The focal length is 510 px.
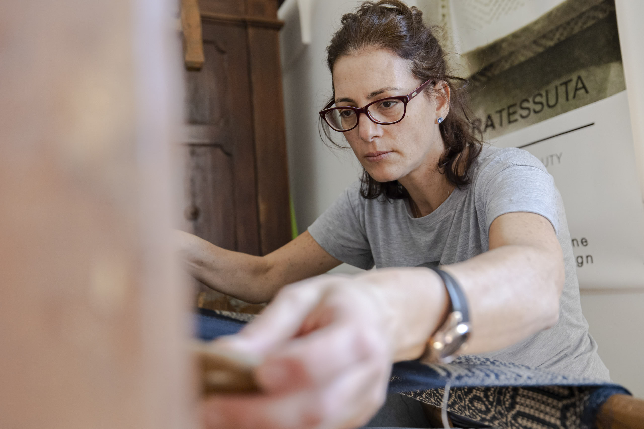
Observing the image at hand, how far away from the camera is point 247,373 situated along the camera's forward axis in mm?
239

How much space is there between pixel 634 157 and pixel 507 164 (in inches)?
17.2

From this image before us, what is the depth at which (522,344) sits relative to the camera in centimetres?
93

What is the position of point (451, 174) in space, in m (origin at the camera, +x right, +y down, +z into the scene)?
(0.26, -0.08, 1.04)

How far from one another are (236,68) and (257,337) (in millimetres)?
2078

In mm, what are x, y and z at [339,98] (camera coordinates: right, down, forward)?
(38, -248, 1092)

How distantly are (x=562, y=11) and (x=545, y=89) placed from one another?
0.19 metres

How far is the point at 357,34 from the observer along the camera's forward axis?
112 cm

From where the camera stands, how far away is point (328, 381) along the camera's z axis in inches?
10.4

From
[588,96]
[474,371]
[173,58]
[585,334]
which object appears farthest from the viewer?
[588,96]

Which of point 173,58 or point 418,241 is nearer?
point 173,58

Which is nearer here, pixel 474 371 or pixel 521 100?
pixel 474 371

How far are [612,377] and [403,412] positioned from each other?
59 centimetres

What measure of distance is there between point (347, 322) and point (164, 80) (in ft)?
0.54

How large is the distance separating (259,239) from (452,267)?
172cm

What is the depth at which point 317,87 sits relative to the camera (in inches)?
84.9

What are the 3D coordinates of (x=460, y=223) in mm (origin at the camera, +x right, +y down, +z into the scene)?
(280, 19, 1031)

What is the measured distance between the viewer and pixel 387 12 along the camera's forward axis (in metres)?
1.14

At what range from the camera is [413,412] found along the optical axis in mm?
1045

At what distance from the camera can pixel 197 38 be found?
55.2 inches

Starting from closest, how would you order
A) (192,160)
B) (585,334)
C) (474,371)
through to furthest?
(474,371), (585,334), (192,160)

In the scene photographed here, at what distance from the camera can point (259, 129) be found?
7.20 ft

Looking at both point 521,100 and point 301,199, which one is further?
point 301,199
